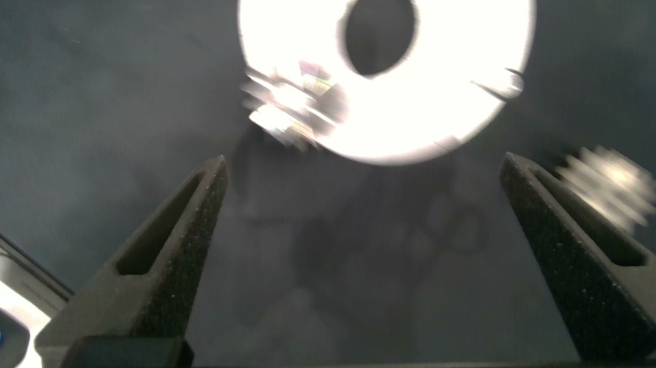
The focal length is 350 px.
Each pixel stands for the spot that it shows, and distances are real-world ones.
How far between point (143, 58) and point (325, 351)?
0.234 m

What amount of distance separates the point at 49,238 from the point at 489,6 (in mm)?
308

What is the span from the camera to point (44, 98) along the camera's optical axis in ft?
0.680

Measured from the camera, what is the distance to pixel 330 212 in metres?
0.224

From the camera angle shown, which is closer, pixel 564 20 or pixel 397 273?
pixel 564 20

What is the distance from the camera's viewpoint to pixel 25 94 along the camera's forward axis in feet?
0.679

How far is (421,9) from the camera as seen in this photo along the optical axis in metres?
0.176

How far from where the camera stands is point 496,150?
0.205 m

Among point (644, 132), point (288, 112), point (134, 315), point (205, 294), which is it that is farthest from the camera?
point (205, 294)

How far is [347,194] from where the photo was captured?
0.720ft

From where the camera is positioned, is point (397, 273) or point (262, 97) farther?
point (397, 273)

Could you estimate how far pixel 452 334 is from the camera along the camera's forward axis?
0.837 feet

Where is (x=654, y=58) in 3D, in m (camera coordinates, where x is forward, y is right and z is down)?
(0.184, 0.177, -0.068)

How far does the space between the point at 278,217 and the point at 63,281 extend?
167mm

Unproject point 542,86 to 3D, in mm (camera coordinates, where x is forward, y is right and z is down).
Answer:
(191, 120, -55)

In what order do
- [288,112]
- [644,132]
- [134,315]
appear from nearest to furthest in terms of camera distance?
[134,315] < [288,112] < [644,132]

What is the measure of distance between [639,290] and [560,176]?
0.150 meters

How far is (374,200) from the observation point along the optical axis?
0.220 metres

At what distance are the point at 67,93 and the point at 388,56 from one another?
187 mm

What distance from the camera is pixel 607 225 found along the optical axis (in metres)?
0.085

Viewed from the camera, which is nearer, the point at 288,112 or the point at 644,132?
the point at 288,112

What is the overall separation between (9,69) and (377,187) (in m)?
0.224

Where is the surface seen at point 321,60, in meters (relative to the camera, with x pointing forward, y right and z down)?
(0.185, -0.003, -0.066)
